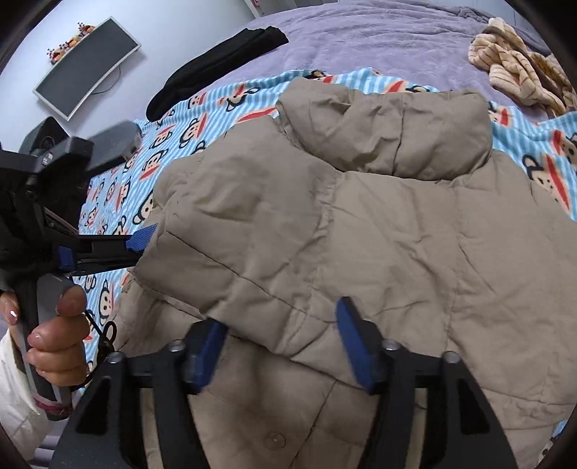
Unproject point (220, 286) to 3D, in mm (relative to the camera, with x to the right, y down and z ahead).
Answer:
(-36, 23, 127)

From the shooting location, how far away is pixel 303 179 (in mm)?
152

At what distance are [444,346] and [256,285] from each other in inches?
4.67

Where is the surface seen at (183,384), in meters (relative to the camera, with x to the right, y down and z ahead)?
(-0.033, 0.047, 0.059)

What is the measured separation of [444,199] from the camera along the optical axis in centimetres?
12.8

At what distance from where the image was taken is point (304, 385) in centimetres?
12.8

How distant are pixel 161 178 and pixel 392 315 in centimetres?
29.3

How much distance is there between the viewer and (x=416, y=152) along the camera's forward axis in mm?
149

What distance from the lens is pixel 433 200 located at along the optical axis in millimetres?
129

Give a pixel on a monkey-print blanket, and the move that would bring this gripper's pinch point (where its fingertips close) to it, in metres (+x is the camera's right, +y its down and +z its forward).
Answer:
[173, 144], offset (-0.216, -0.239, 0.241)

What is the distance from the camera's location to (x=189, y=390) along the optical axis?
0.06 m

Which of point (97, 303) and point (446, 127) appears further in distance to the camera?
point (97, 303)

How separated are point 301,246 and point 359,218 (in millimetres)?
42

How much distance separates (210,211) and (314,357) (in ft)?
0.36

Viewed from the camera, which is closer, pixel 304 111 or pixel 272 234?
pixel 272 234

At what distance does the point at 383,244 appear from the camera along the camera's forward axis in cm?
12.4

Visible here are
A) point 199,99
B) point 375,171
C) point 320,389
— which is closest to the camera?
point 320,389

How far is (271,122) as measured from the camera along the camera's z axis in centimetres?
22.3

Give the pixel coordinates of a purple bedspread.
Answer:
[379,40]
